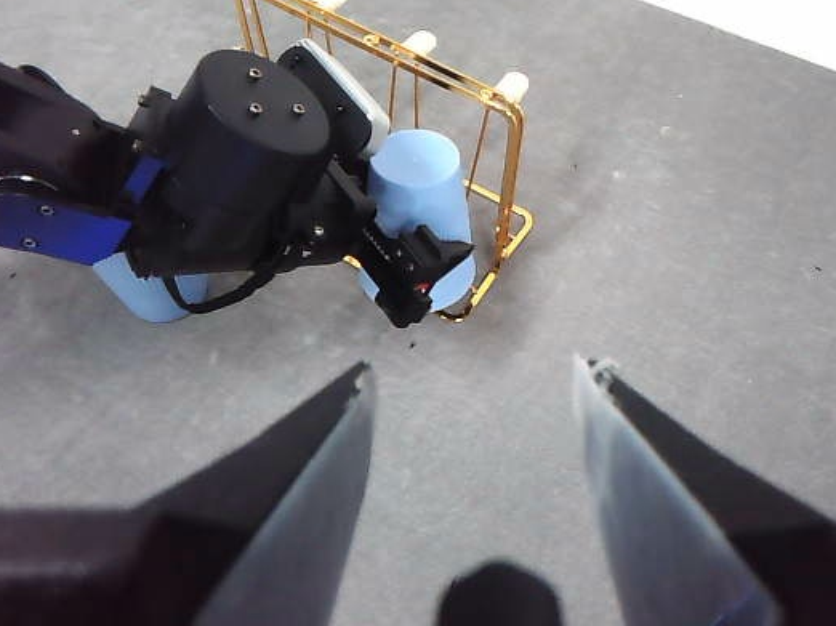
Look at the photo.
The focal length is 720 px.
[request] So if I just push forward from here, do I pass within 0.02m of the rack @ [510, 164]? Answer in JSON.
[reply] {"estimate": false}
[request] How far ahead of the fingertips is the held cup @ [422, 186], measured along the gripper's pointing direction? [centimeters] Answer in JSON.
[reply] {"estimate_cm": 26.0}
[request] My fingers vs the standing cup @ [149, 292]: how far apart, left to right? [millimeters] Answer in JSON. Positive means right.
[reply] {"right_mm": -225}
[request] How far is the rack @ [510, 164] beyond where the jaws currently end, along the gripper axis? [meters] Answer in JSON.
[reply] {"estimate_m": 0.348}
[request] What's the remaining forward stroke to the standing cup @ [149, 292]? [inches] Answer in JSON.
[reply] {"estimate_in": 12.6}
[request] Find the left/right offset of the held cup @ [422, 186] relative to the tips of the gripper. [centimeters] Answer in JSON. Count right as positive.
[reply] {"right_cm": -3.6}
